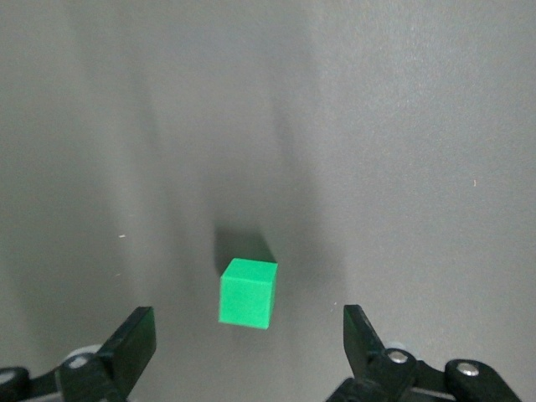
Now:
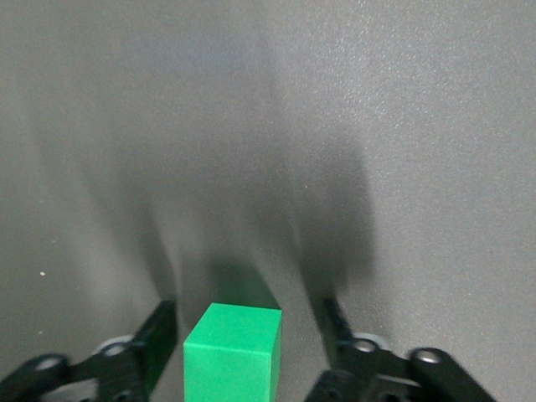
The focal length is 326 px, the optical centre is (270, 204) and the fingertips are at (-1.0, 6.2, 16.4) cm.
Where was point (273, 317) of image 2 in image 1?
[272, 266]
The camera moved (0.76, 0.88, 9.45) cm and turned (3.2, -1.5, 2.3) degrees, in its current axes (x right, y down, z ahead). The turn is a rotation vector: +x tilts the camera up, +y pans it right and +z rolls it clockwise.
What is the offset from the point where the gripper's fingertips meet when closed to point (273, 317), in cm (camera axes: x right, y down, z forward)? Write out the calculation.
Same point in image 1: (272, 266)
Lens distortion: small
With the camera's turn undone = (272, 266) rotated by (-3.2, 1.5, -2.3) degrees = (284, 285)
Shift in y = 285 - 317 = -32 px
Pixels from centre = 285 - 204 = 81 px
Depth = (focal length × move down - pixels from centre × move ahead) / shift = (326 × 0.88 - 81 × 9.45) / (-32) = (286.88 - 765.45) / (-32) = -478.57 / (-32) = 15.0 cm
Right of the camera = (x - centre x) × depth / focal length = (273 - 270) × 15.0 / 326 = 0.1 cm
Down from the camera = (y - centre y) × depth / focal length = (317 - 204) × 15.0 / 326 = 5.2 cm
Offset = (right, down, depth) - fingertips = (0.1, 5.2, 15.0) - (-1.0, 6.2, 16.4) = (1.1, -1.0, -1.4) cm
Between the fingers? maybe
